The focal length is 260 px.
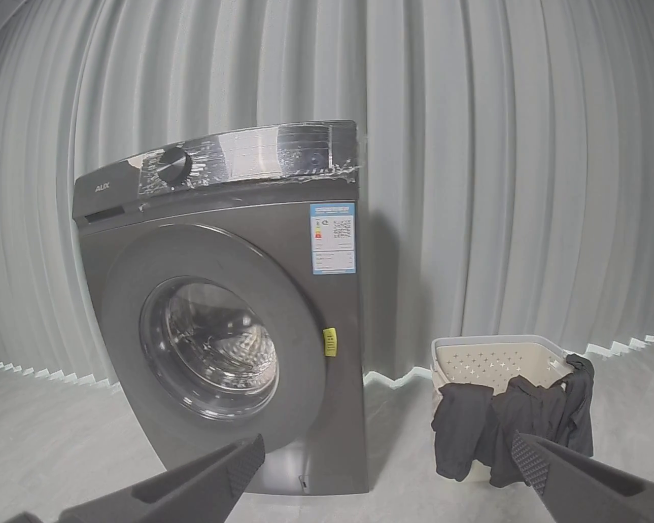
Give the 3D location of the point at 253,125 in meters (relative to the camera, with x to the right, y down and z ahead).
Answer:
(-0.286, -0.512, 0.963)

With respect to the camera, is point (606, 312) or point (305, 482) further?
point (606, 312)

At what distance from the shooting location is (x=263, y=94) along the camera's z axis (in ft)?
3.02

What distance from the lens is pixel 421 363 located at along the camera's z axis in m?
1.08

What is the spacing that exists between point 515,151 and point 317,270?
3.232ft

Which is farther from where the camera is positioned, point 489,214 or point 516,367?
point 489,214

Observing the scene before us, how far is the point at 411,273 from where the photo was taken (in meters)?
0.98

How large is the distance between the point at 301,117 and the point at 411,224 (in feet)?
1.82

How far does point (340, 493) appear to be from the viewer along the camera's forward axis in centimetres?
52.9

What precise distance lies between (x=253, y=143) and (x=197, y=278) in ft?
0.78

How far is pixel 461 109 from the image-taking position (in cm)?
83.5

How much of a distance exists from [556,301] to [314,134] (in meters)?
1.24

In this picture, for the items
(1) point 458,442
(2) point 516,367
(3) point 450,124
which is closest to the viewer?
(1) point 458,442

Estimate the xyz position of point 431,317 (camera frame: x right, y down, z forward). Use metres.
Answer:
(0.431, 0.230, 1.025)

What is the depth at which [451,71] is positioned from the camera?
831 mm

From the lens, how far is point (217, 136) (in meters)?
0.42

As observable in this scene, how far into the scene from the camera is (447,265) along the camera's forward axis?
955 millimetres

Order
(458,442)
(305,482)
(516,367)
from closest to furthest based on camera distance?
1. (458,442)
2. (305,482)
3. (516,367)

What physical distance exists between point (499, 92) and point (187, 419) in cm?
142.6

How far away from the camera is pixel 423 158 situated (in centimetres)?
95.3

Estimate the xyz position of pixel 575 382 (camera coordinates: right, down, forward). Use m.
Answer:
(0.547, 0.254, 0.380)

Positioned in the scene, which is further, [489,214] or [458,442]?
[489,214]

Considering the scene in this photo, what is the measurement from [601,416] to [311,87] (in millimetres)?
1680
